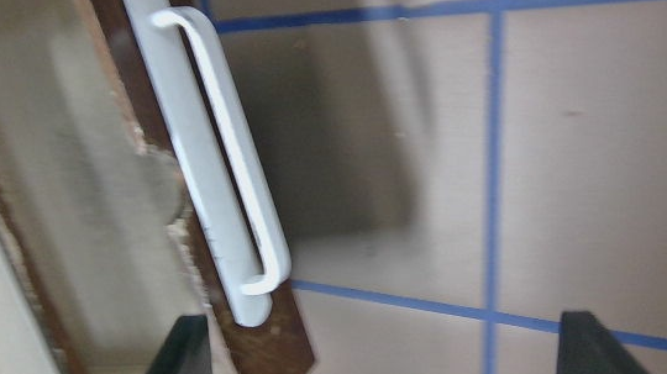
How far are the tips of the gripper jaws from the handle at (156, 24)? Distance is 21.6 centimeters.
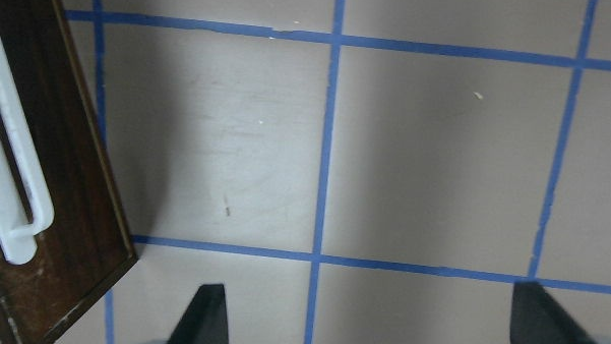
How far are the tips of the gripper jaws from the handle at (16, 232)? Distance is 31.0 centimeters.
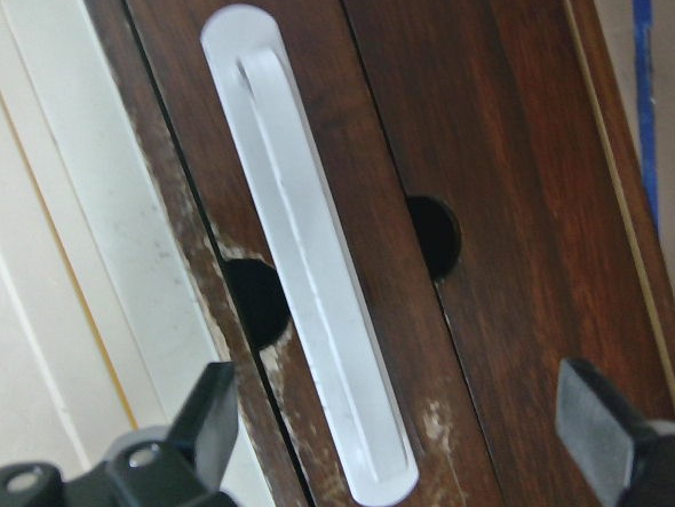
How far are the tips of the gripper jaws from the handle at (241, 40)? Distance is 13.0 centimeters.
